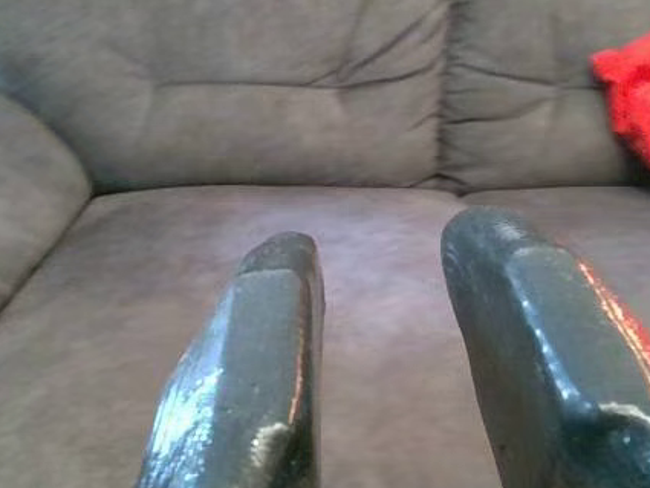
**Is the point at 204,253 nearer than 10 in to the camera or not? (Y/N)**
N

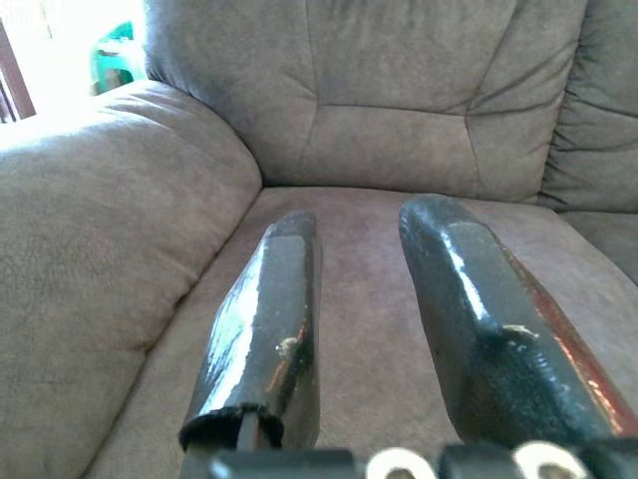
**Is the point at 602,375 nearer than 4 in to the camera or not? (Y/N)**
Y

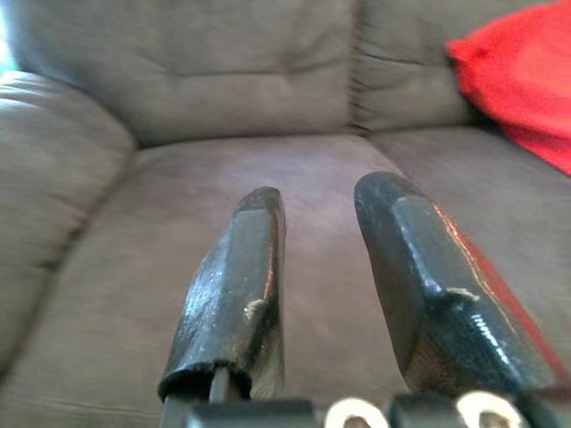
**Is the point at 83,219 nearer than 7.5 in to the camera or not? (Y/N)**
N

